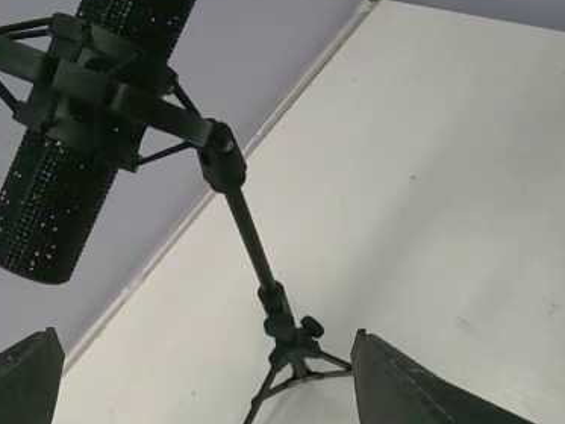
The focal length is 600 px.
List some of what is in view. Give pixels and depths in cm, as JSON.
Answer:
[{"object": "stand", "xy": [267, 283], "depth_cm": 41.0}]

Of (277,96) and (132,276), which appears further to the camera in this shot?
(277,96)

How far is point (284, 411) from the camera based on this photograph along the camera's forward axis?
52.9 centimetres

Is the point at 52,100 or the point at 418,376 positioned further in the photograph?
the point at 52,100

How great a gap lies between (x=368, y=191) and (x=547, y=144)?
188 millimetres

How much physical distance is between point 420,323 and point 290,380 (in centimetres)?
13.2

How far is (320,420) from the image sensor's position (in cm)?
51.6

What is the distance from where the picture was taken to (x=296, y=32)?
0.769m

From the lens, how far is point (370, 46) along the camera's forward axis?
0.811m

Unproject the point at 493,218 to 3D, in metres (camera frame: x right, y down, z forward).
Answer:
(0.207, 0.008, 0.608)

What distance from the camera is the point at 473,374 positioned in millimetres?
515

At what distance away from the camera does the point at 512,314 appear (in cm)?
54.1

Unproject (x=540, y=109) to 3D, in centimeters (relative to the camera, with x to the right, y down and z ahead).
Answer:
(27.7, -10.9, 68.0)

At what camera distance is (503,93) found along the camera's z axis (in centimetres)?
70.8

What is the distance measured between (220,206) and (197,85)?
0.139m

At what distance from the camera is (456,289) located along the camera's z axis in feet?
1.863

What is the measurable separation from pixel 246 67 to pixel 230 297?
27.5 centimetres

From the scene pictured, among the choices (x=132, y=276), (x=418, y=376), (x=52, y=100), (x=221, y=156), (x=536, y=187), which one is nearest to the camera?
(x=418, y=376)
